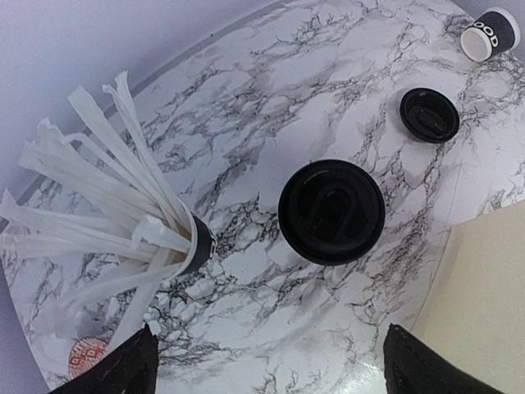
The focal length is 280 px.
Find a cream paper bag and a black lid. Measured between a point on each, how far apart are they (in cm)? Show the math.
Cream paper bag: at (471, 320), depth ≈ 18.1 cm
Black lid: at (330, 204), depth ≈ 21.2 cm
Offset across the image ≈ 16.2 cm
Depth offset = 21.2 - 18.1 = 3.1 cm
Straight-line distance = sqrt(offset across the image^2 + depth offset^2) = sqrt(16.2^2 + 3.1^2) = 16.5 cm
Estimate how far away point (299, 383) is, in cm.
28.5
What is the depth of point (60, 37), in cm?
27.0
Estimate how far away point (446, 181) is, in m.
0.320
